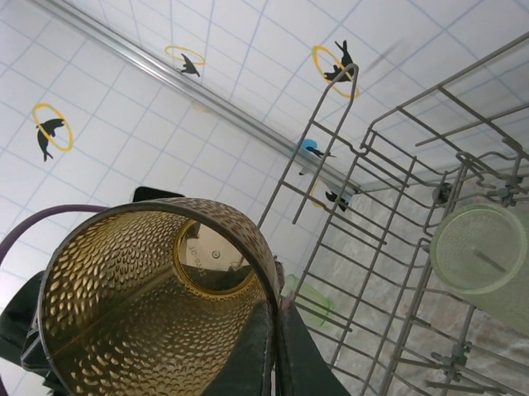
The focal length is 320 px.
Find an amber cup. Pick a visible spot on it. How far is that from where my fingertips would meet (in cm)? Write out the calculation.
Where the fingertips would meet: at (274, 316), depth ≈ 9.5 cm
Amber cup: at (124, 313), depth ≈ 12.3 cm
Ahead = object depth - fingertip depth = 12.3 - 9.5 = 2.8 cm
Right of the fingertips ≈ -5.7 cm
Down from the fingertips ≈ 1.0 cm
Distance = √(ahead² + right² + down²) = √(2.8² + (-5.7)² + 1.0²) = 6.4 cm
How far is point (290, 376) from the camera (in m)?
0.056
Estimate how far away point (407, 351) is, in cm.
39.7
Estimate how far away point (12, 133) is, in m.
0.670
